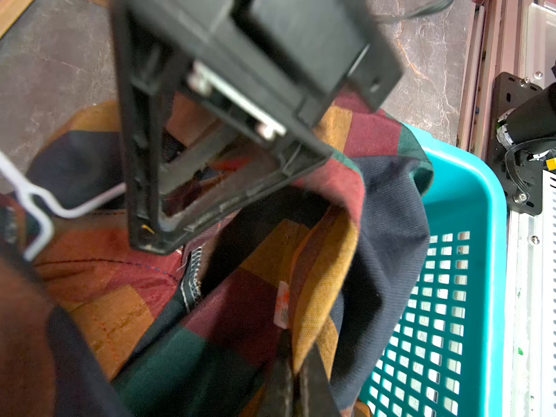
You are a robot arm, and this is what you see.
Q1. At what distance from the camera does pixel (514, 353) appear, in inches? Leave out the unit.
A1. 8.9

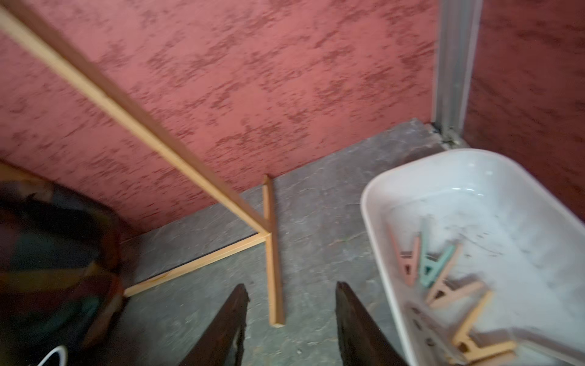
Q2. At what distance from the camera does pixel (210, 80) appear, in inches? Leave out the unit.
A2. 12.8

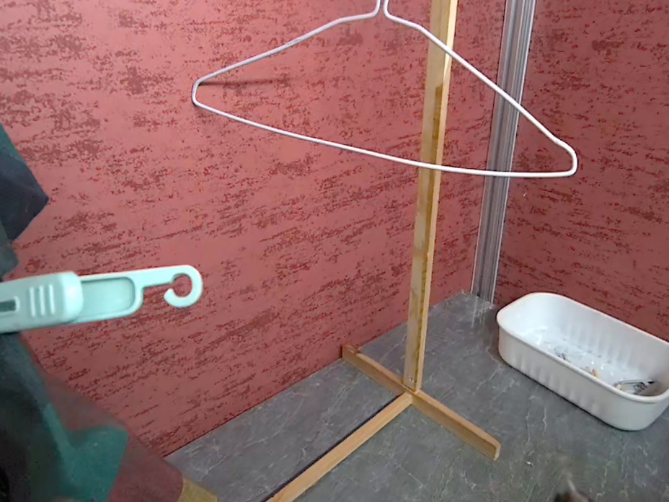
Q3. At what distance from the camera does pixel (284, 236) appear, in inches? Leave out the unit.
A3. 25.6

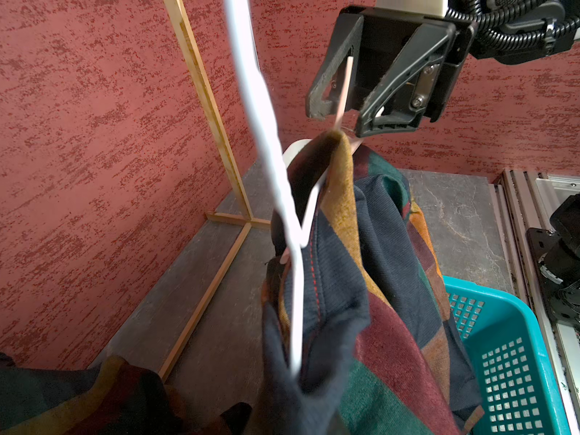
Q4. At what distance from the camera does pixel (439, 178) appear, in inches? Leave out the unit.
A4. 26.7

